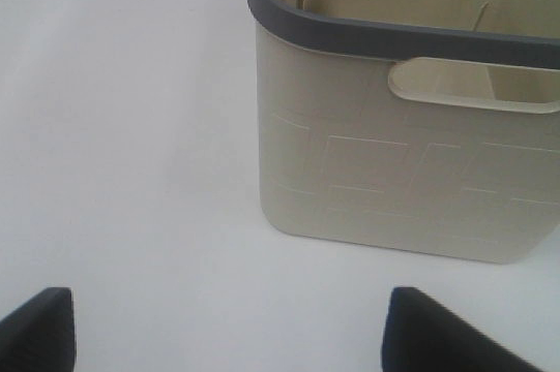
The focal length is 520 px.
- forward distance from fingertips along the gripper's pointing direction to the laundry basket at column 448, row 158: 194mm
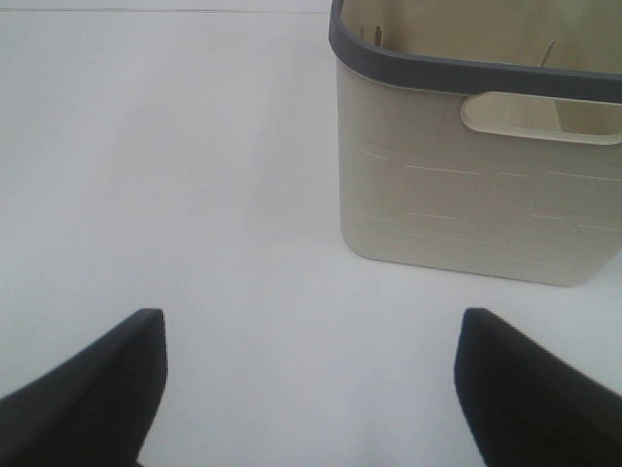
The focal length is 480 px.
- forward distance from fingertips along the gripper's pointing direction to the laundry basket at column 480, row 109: 168mm
